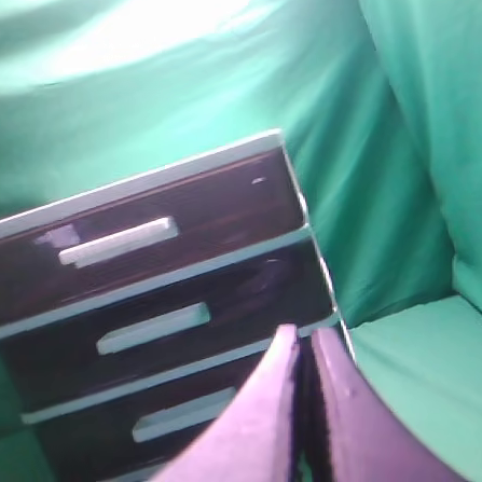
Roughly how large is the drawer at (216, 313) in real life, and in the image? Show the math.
Physical span ≈ 31.8 cm
Opposite edges: (13, 380), (326, 278)
Span in pixels = √((326 - 13)² + (380 - 278)²) = 329 px
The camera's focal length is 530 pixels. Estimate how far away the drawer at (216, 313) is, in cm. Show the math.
Distance from the camera = focal length · physical span / span in pixels = 530 · 31.8 / 329 = 51.2 cm
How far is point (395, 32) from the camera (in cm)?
61.2
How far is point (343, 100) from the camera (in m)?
0.692
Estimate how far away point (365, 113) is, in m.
0.691
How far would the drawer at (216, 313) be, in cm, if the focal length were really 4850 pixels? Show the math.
Distance from the camera = focal length · physical span / span in pixels = 4850 · 31.8 / 329 = 468.8 cm
